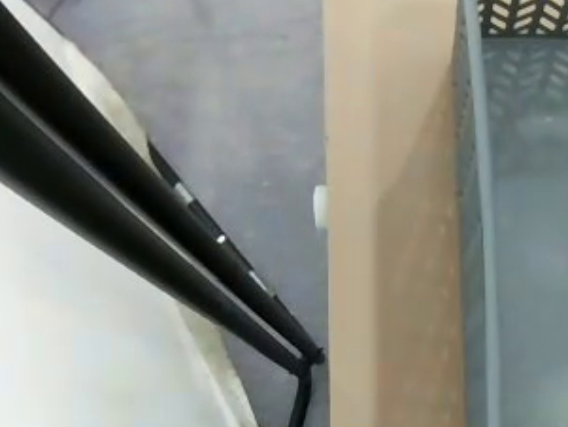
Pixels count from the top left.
I need to know: is pixel (238,358) nearer the camera than pixel (551,180) is? Format: JSON -> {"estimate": false}
What's the camera depth reading for pixel (116,91), in centimetres? Format: JSON -> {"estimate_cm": 147.0}
How far is pixel (561,290) from me, looking through this camera, in centimetres? Format: JSON -> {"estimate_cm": 35.8}
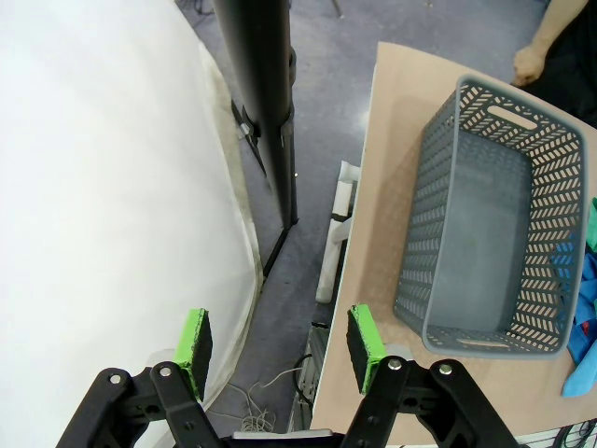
I need to know: is pixel (324,315) nearer the camera than pixel (49,136) is? Format: JSON -> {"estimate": false}
What's the camera depth reading for pixel (130,180), in centimetres? Format: JSON -> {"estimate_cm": 45.6}
How far is pixel (353,174) from me, looking through this camera, in centimetres? Format: JSON -> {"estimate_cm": 131.6}
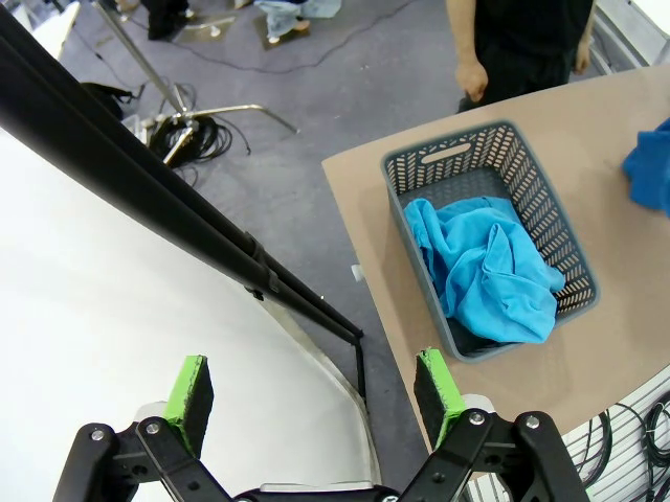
I need to know: is pixel (582,53) nearer the camera than pixel (341,107) is? Format: JSON -> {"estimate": true}
What's the camera depth reading for pixel (461,219), in centimetres? Format: JSON -> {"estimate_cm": 50.8}
How far is pixel (281,249) from me, looking through this camera, in centimetres? Format: JSON -> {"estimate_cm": 158.5}
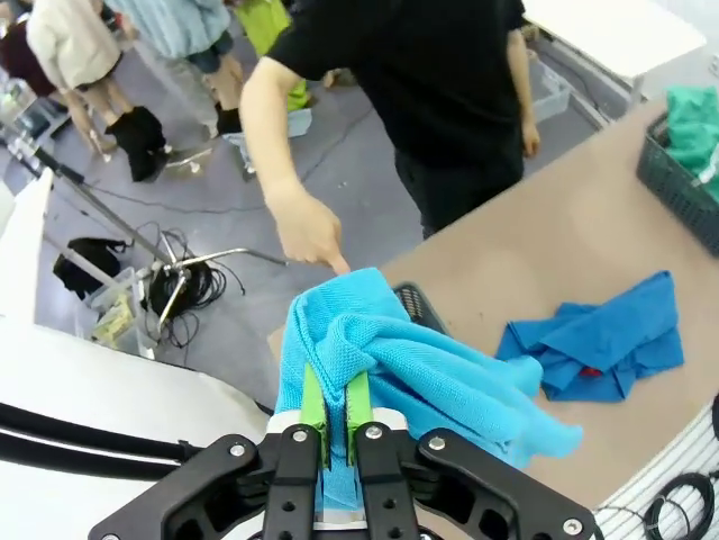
I need to know: is pixel (91,435) nearer the camera than pixel (601,385) is? Format: JSON -> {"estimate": true}
What's the camera depth reading for pixel (173,494), in centimetres? Format: JSON -> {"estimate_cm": 7.7}
How far is pixel (531,65) from me, looking through this camera, in centimetres? Format: JSON -> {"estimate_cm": 203.1}
